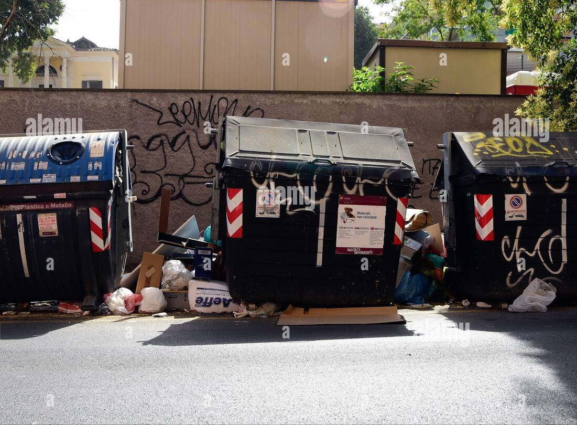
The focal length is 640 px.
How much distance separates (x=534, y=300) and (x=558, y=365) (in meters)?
2.52

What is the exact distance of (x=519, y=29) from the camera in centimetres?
900

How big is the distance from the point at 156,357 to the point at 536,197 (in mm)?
4349

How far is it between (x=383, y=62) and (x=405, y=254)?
19.2 ft

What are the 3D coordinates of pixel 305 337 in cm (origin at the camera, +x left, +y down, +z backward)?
(-15, 107, -550)

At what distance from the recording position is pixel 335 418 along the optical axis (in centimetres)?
325

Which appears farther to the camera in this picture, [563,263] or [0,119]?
[0,119]

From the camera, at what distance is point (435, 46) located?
12.3 meters

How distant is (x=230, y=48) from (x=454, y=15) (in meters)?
5.17

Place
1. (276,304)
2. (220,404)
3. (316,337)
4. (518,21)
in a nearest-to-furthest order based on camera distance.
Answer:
(220,404) → (316,337) → (276,304) → (518,21)

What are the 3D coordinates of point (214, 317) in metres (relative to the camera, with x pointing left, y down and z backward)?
(0.77, 1.08, -6.60)

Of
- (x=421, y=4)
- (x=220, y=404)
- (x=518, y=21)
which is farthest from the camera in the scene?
(x=421, y=4)

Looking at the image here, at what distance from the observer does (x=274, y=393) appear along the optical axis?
3.71 m

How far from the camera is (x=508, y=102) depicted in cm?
1009

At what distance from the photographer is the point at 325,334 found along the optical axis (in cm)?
562

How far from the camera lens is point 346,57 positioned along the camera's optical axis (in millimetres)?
12833

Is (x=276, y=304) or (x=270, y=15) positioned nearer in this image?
(x=276, y=304)

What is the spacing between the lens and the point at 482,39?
836 inches

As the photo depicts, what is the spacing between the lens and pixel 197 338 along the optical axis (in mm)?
5492

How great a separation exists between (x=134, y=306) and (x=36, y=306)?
1125mm

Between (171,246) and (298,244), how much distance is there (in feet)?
8.17

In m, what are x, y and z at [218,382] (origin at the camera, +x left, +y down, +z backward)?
(0.44, 1.06, -3.97)

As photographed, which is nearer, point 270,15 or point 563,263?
point 563,263
